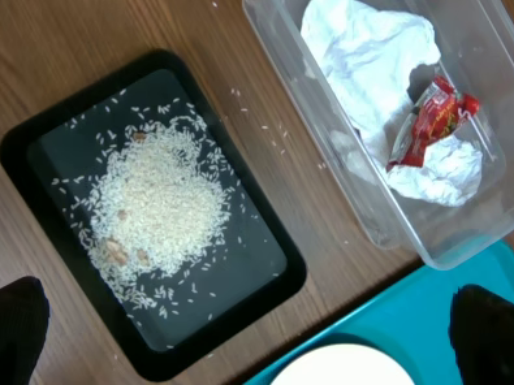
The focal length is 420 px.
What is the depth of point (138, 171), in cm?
42.2
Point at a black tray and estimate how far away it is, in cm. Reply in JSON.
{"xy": [55, 145], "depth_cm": 41.0}
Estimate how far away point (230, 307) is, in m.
0.436
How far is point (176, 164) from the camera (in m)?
0.429
